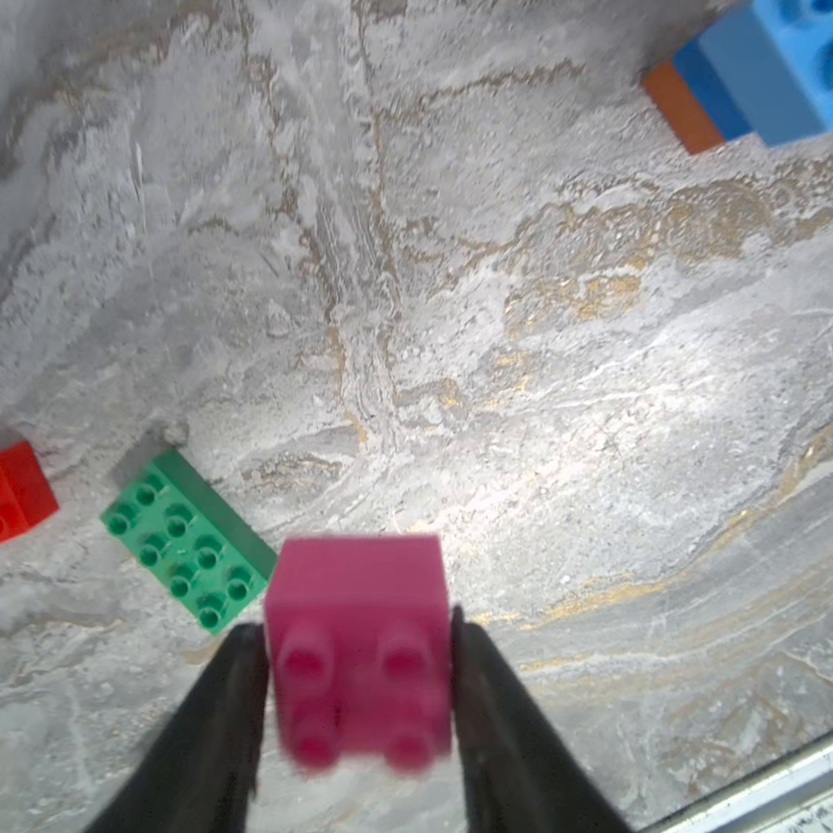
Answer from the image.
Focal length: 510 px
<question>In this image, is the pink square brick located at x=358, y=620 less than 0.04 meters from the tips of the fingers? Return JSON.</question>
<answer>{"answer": true}</answer>
